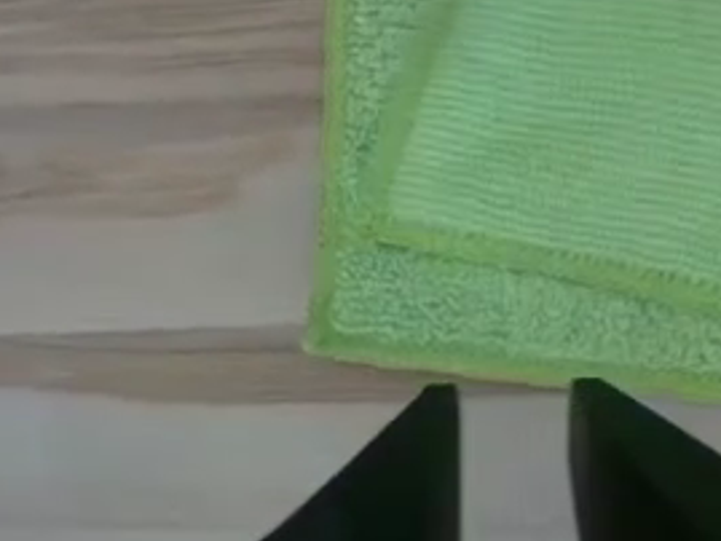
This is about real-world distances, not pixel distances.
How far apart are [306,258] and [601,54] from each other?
69 millimetres

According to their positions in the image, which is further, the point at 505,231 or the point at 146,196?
the point at 146,196

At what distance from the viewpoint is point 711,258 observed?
152 millimetres

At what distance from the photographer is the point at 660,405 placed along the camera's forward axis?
0.528ft

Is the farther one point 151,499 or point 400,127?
point 151,499

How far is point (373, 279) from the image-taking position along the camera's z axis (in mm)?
171

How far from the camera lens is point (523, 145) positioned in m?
0.161

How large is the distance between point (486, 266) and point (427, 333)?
0.018 m

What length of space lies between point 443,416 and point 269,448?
9.7 centimetres

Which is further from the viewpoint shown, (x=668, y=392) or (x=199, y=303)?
(x=199, y=303)

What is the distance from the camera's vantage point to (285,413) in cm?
18.2

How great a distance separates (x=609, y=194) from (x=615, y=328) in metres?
0.025

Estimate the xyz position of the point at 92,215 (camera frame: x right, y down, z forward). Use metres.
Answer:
(-0.056, -0.012, 0.188)

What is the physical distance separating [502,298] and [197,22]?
8.2 cm

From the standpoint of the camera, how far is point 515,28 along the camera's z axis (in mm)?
159

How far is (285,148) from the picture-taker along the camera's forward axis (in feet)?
0.575

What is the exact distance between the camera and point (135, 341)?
18.8 cm

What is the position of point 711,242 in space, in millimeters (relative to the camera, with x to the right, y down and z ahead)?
(63, -5, 152)

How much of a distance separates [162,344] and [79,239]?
0.093 feet

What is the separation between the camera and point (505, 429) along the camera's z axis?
0.170 metres

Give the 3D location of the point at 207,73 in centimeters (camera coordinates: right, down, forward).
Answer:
(-3.0, -4.0, 17.8)
